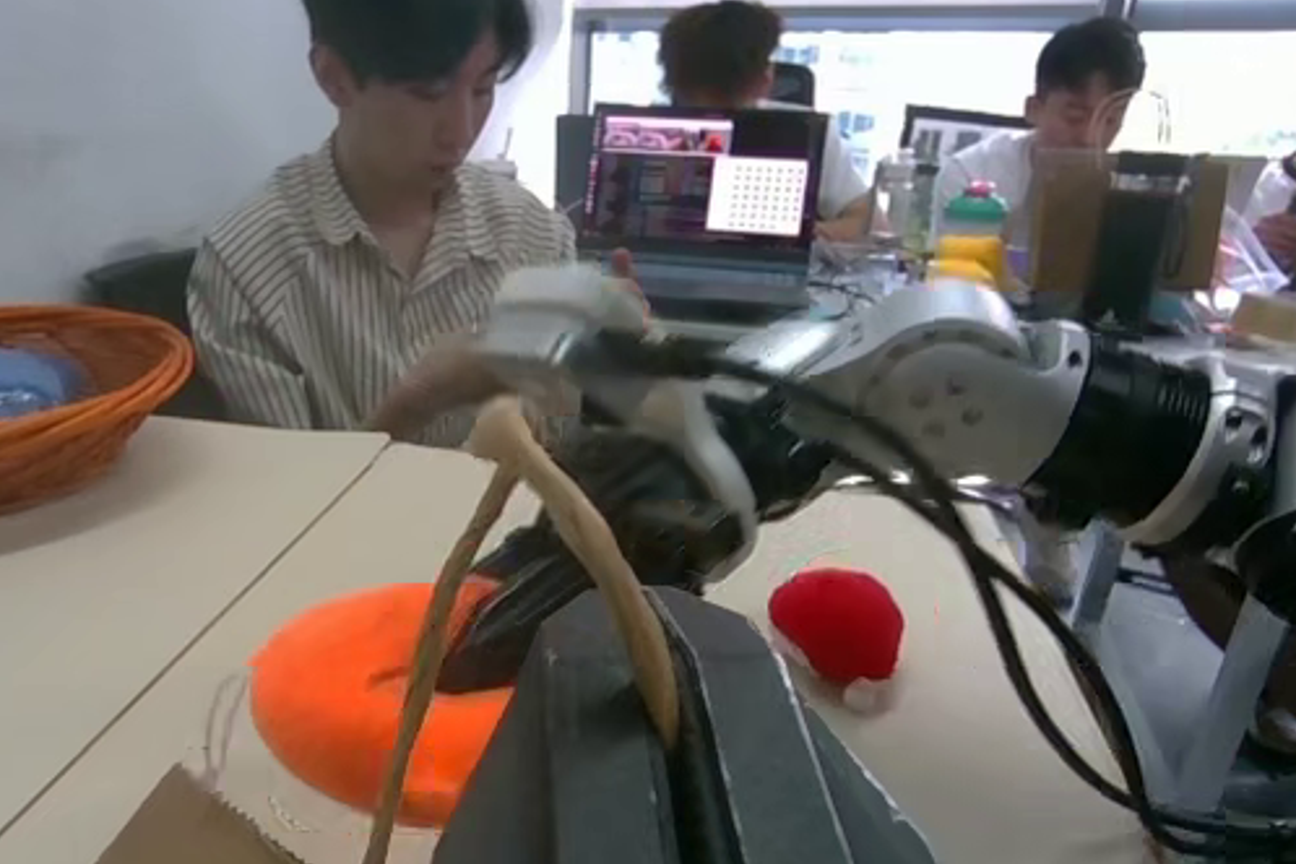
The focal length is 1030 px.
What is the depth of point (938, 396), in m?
0.320
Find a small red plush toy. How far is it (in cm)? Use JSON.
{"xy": [839, 618], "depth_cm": 47.1}
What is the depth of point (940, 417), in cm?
32.3
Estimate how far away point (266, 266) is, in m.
0.949
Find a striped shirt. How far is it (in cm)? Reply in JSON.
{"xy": [305, 318], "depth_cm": 96.3}
